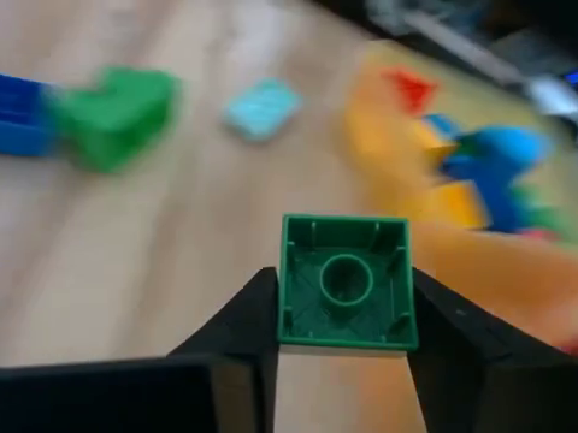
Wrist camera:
Q1. Which side of the small green brick seen at (114, 116) is the blue brick seen at (261, 108) on, right or left?
A: right
B: left
A1. A

Q2. If the only one of the blue brick seen at (261, 108) and the small green brick seen at (114, 116) left unmoved is the one nearest the lens, is the small green brick seen at (114, 116) left unmoved?
A: yes
B: no
A2. A

Q3. Which side of the small green brick seen at (114, 116), right or left as the camera sees it, would you poke so that it slides farther from the blue brick seen at (261, 108)?
A: right
B: left
A3. A

